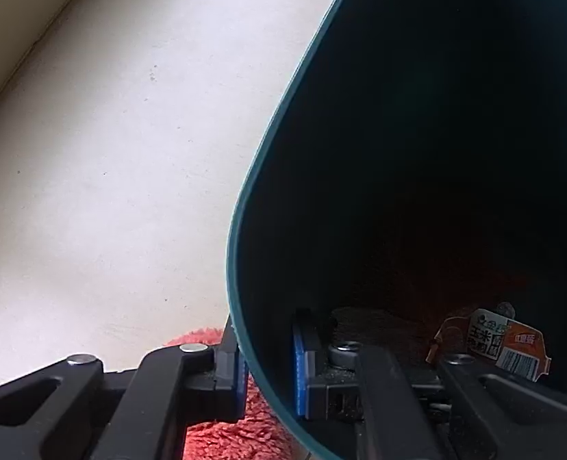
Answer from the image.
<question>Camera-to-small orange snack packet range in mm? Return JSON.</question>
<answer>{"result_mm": 326}</answer>
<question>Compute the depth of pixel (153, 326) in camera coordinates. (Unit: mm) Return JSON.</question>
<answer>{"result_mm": 396}</answer>
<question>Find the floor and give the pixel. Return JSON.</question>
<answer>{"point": [110, 128]}</answer>
